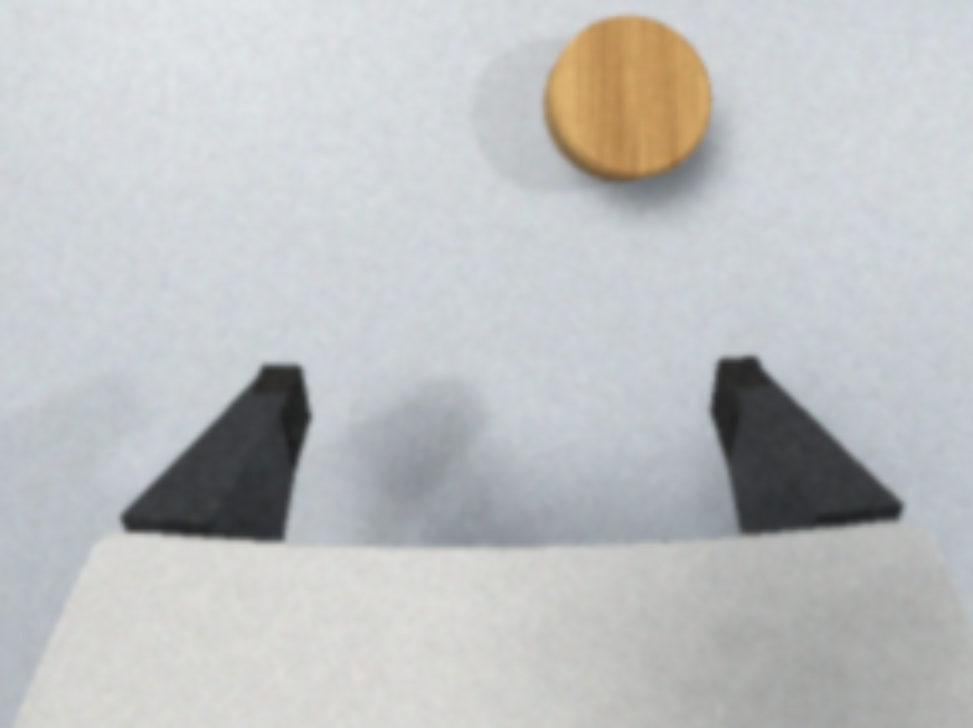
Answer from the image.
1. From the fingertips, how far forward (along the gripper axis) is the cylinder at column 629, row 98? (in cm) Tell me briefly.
It's 5.4 cm.
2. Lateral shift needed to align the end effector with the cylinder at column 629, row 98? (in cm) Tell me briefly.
From here, 2.6 cm right.
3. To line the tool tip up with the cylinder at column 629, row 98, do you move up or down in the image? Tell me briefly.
Camera frame says up.
